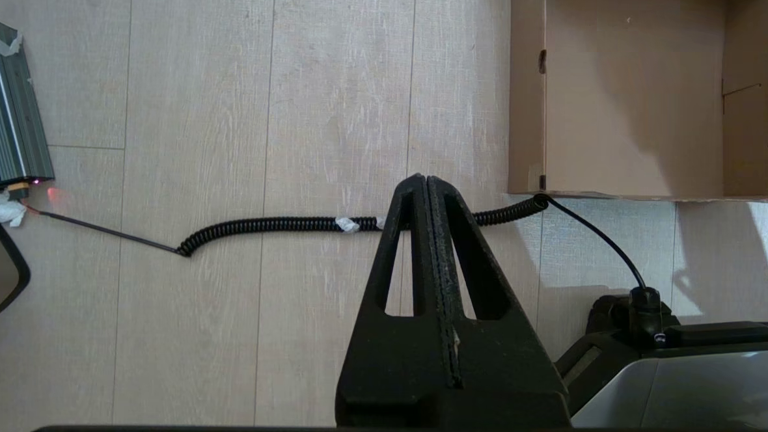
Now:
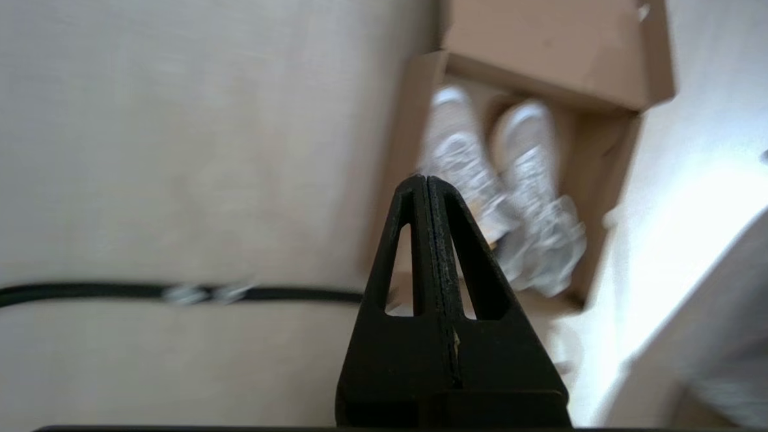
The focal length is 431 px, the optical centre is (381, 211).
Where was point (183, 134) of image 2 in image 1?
[332, 83]
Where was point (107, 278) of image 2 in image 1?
[282, 214]
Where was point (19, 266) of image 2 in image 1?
[221, 206]
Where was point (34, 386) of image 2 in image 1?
[236, 310]
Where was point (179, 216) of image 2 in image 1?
[334, 155]
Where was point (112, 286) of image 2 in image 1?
[287, 220]
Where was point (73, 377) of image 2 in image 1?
[263, 303]
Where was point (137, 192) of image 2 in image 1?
[301, 137]
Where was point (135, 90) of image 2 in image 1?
[294, 52]
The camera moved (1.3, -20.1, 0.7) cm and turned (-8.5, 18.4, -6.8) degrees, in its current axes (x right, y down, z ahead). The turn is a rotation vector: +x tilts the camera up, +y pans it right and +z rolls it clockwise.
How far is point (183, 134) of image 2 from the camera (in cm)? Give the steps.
In image 1: (332, 83)
Lens distortion: small
Corrected for the turn = (332, 83) rotated by (8.5, -18.4, 6.8) degrees = (196, -21)
Shift in y = -21 − 134 = -155 px
Pixels from centre = -21 − 211 = -232 px
Depth = (focal length × move down − pixels from centre × move ahead) / shift = (431 × (-20.1) − (-232) × 0.7) / (-155) = (-8663.1 − (-162.4)) / (-155) = -8500.7 / (-155) = 54.8 cm
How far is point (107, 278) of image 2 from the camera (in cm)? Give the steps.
In image 1: (282, 214)
Lens distortion: small
Corrected for the turn = (282, 214) rotated by (8.5, -18.4, 6.8) degrees = (121, 122)
Shift in y = 122 − 278 = -156 px
Pixels from centre = 122 − 211 = -89 px
Depth = (focal length × move down − pixels from centre × move ahead) / shift = (431 × (-20.1) − (-89) × 0.7) / (-156) = (-8663.1 − (-62.3)) / (-156) = -8600.8 / (-156) = 55.1 cm
